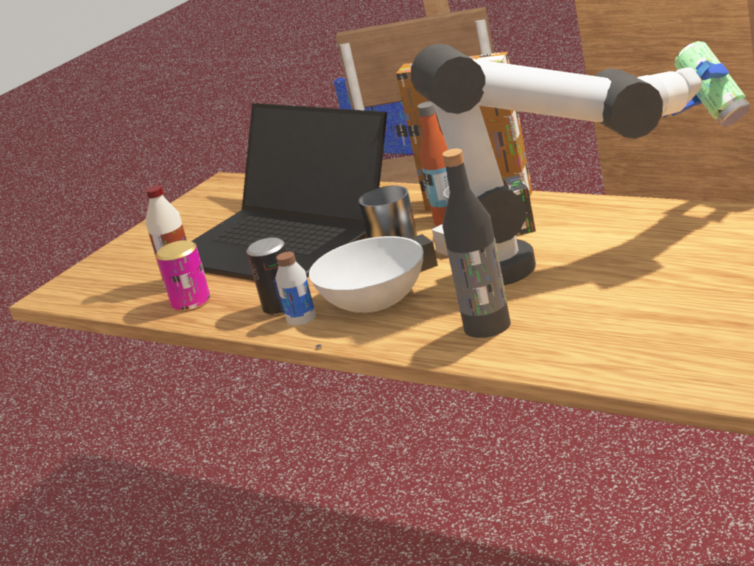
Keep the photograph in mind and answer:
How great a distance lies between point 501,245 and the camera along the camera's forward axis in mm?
2473

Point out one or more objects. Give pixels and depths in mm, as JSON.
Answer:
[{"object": "bottle", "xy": [294, 290], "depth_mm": 2481}, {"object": "can", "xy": [266, 273], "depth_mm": 2521}]

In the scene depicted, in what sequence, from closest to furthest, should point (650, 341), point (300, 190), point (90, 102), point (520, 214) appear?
point (650, 341) < point (520, 214) < point (300, 190) < point (90, 102)

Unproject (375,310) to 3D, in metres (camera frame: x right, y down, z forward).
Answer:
(-0.003, 0.046, 2.474)

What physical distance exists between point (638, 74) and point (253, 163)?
1.092m

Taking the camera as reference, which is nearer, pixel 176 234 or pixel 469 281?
pixel 469 281

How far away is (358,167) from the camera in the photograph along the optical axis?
2.819m

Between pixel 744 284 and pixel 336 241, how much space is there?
80.1 centimetres

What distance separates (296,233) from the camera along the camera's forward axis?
284.2cm

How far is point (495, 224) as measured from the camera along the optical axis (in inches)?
96.00

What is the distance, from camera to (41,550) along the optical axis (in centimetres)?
361.6

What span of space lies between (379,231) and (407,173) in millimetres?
1464

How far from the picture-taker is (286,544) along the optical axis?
3.417 metres

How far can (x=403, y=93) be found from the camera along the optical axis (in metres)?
2.737

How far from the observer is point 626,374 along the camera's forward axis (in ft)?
7.001

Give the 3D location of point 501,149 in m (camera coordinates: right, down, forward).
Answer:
(0.230, -0.246, 2.735)

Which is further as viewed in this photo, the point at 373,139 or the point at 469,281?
the point at 373,139

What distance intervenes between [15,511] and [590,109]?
6.947ft
